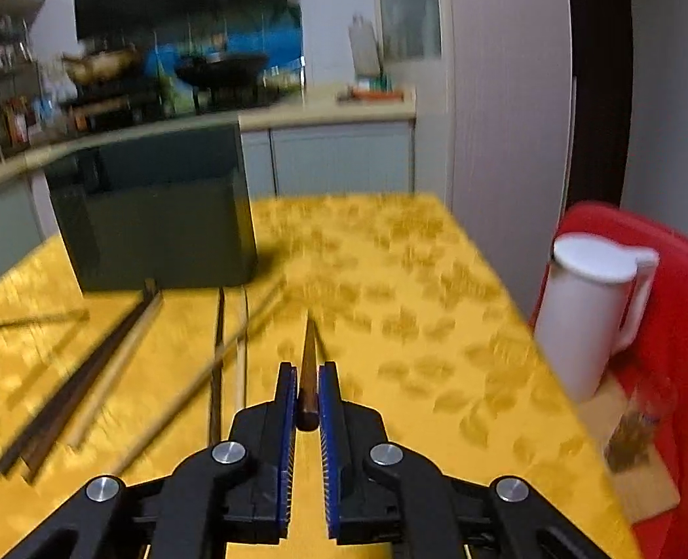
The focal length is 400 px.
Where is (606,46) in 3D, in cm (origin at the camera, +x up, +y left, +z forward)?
(109.0, -128.4, 138.1)

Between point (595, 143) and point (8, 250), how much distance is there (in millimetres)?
2427

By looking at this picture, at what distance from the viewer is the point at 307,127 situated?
3.325ft

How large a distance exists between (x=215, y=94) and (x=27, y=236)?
78.4 centimetres

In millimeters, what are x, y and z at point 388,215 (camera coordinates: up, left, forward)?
(91, -64, 570)

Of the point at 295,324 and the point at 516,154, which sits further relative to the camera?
the point at 516,154

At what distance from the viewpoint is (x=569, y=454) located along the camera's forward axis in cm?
21.2

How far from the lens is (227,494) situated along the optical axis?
62mm

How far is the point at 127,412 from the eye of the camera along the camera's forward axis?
25.3cm

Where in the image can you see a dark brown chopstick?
(309, 373)

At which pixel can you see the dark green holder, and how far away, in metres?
(160, 222), 0.359 metres

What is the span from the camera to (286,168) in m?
1.062

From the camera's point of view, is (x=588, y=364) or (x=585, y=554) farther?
(x=588, y=364)

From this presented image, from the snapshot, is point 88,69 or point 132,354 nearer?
point 132,354

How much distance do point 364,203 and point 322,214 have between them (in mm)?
77

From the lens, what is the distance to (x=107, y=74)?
3.387 feet

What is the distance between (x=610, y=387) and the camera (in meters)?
0.560

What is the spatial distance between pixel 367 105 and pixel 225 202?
2.547ft

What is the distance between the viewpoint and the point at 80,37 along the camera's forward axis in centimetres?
111.0
